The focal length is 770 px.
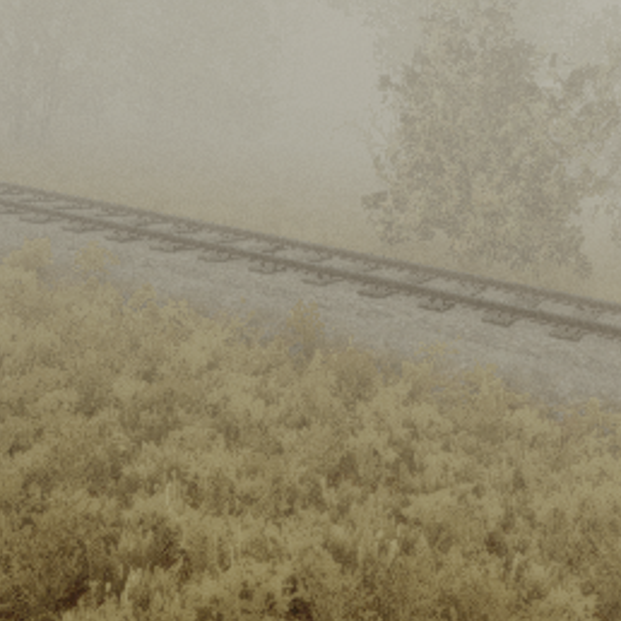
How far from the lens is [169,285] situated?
39.6ft

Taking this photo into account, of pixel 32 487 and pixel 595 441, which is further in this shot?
pixel 595 441

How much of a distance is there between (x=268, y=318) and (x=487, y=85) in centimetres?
746

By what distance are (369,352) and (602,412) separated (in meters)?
2.98

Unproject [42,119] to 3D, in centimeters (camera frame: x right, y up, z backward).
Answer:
(-1018, 762, -3172)

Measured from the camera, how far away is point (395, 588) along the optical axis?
5.21 m

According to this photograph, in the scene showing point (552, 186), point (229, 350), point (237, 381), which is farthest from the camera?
point (552, 186)

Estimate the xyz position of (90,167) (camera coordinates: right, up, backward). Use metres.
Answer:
(-7.26, 5.01, -27.55)

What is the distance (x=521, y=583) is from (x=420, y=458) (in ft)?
6.42

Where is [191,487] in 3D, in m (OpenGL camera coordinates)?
(-0.97, -1.51, -7.11)

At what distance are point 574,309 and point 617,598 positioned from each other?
712cm

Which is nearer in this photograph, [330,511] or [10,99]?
[330,511]

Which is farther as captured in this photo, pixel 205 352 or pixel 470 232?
pixel 470 232

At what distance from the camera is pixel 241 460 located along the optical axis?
645cm

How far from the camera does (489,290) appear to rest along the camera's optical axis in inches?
503

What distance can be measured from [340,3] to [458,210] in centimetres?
1608

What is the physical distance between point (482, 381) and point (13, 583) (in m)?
5.64

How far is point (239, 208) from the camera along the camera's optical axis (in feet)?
67.5

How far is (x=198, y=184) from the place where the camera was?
1001 inches

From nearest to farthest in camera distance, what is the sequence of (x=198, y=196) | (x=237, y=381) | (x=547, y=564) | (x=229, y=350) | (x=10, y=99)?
(x=547, y=564) < (x=237, y=381) < (x=229, y=350) < (x=198, y=196) < (x=10, y=99)

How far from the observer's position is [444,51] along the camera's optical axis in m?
15.4

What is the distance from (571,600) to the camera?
5371mm
